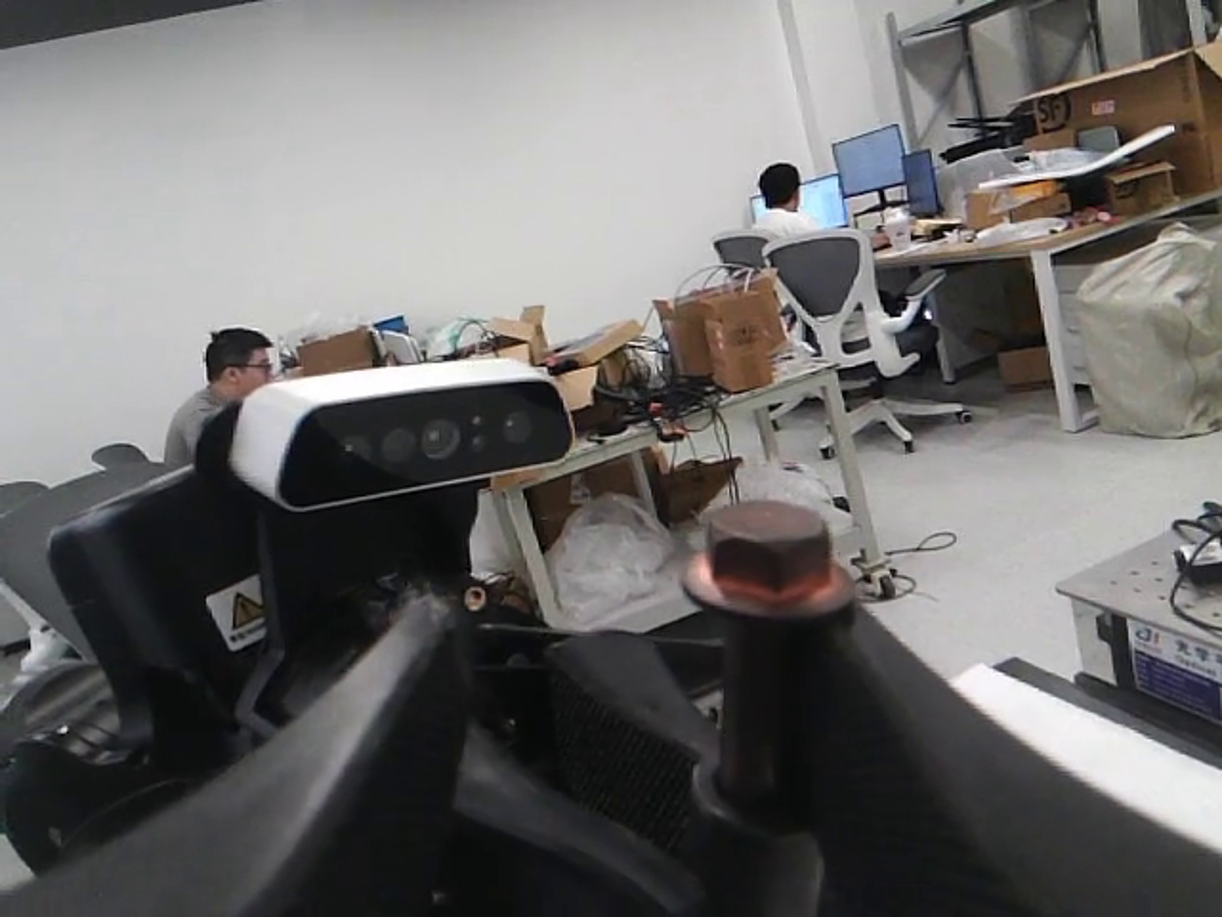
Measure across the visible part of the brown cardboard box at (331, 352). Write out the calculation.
Real size ≈ 27.4 cm
Opposite edges: (298, 357), (372, 347)
Size in the image = √((372 − 298)² + (357 − 347)²) = 75 px
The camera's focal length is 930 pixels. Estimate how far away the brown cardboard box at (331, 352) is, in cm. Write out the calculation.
Distance from the camera = focal length × real size / size in the image = 930 × 27.4 / 75 = 339.8 cm
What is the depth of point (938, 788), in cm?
7.7
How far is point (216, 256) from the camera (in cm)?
361.6
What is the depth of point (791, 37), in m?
4.523
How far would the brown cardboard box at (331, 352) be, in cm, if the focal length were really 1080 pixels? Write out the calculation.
Distance from the camera = focal length × real size / size in the image = 1080 × 27.4 / 75 = 394.6 cm
